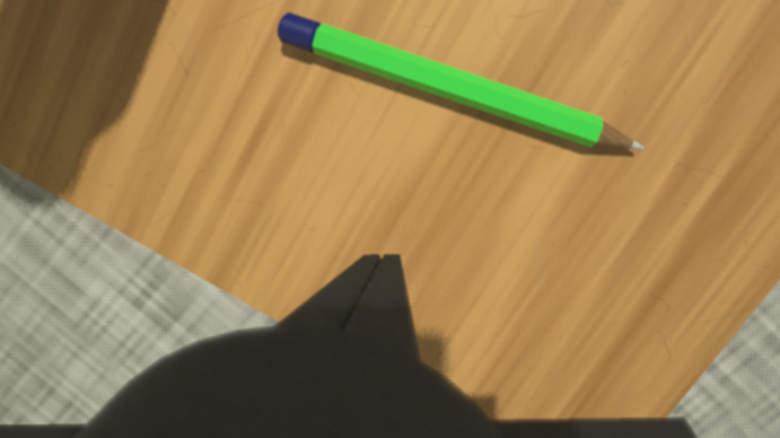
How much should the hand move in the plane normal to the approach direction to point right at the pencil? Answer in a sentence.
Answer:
Slide 0.7 inches to the right and 2.0 inches up.
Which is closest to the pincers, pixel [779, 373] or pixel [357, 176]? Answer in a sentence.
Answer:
Go with pixel [357, 176].
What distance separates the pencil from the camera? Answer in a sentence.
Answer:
That's 5.4 inches.
